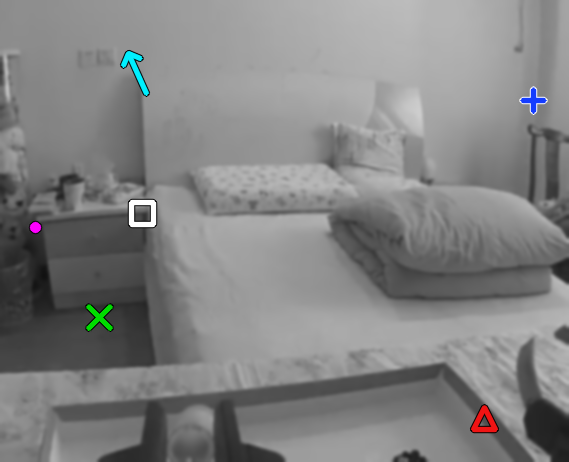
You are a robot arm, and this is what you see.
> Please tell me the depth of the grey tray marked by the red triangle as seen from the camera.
0.32 metres from the camera.
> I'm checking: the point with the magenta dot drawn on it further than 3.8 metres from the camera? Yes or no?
no
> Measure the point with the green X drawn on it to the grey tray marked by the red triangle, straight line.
My estimate is 1.79 metres.
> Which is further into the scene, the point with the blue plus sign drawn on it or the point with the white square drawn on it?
The point with the blue plus sign drawn on it sits farther back.
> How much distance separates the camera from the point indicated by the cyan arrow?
It's about 1.95 metres away.
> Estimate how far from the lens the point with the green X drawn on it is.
The point with the green X drawn on it sits about 1.81 metres away.
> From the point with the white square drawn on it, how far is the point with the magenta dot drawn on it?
Straight line: 0.50 metres.
